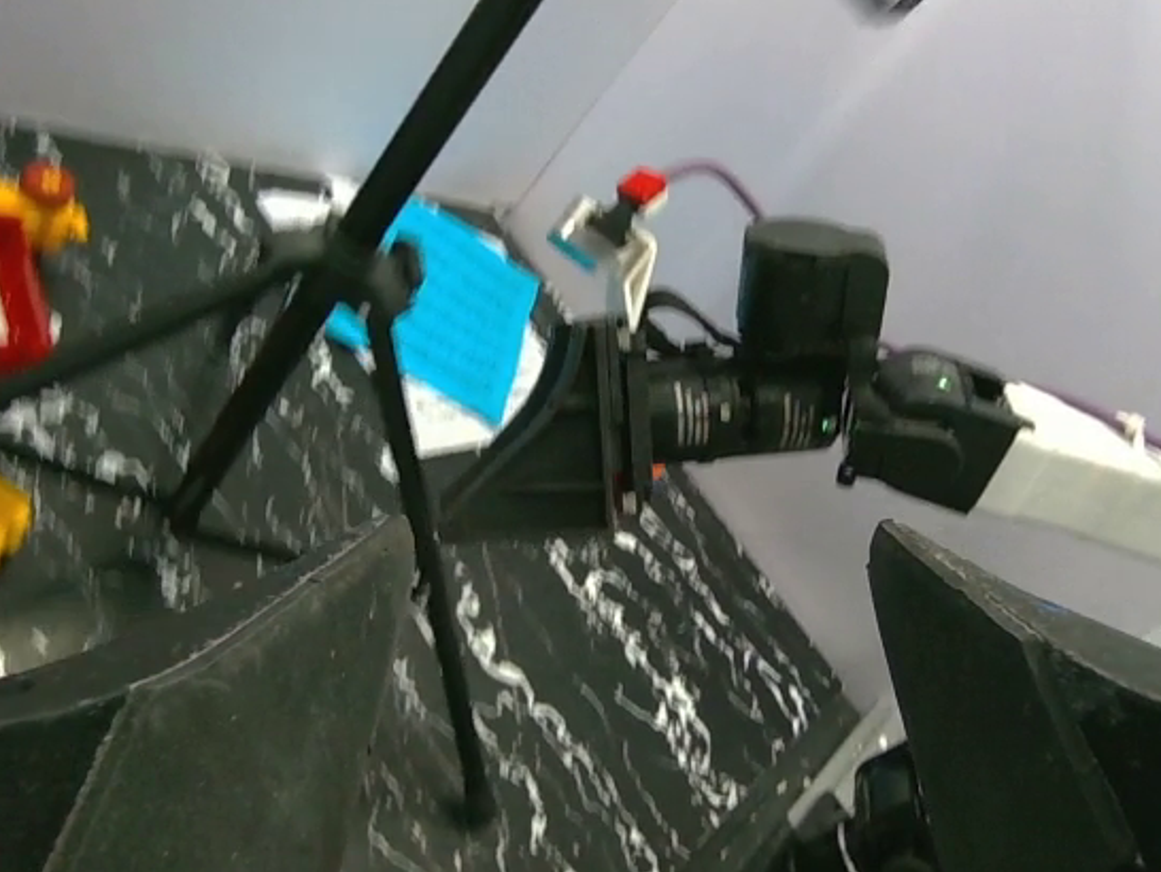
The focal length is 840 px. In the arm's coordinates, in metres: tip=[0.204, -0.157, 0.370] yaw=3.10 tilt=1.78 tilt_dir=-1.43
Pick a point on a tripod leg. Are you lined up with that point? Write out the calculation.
Tripod leg: at (479, 811)
Where the gripper would land, going straight down: below the picture
Offset right in the picture ≈ 0.152 m
Offset up in the picture ≈ 0.164 m
Picture right, in the arm's axes = (cos(yaw), sin(yaw)) = (cos(3.10), sin(3.10)) = (-0.999, 0.042)
Picture up, in the arm's axes = (-sin(yaw), cos(yaw)) = (-0.042, -0.999)
Move = offset right × picture right + offset up × picture up = 0.152 × (-0.999, 0.042) + 0.164 × (-0.042, -0.999) = (-0.159, -0.157) m
New position = tip + move = (0.204, -0.157) + (-0.159, -0.157) = (0.045, -0.314) m
Distance to move = √((-0.159)² + (-0.157)²) = 0.223 m
Lined up (within 0.02 m)? 0.223 ≥ 0.02, so no
